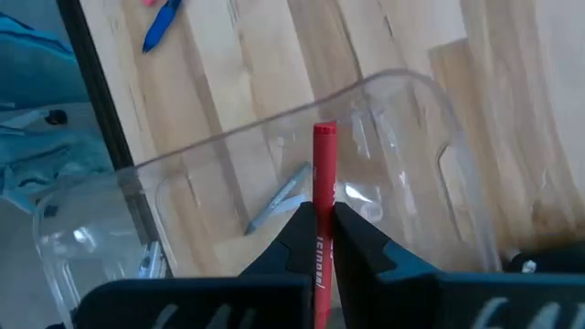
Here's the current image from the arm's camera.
I need to know: is the spot at (8, 242) nearer the camera than the spot at (481, 58) is?
A: Yes
B: No
B
the depth at the spot at (113, 38)?
A: 27.2 cm
B: 13.4 cm
C: 55.3 cm
D: 112.5 cm
A
Please tell me the depth of the spot at (378, 158) as seen from the camera.
A: 77.1 cm
B: 15.1 cm
C: 44.7 cm
D: 26.0 cm
D
distance from camera to the spot at (527, 248)?
A: 25.5 cm
B: 15.4 cm
C: 9.2 cm
D: 42.5 cm
A
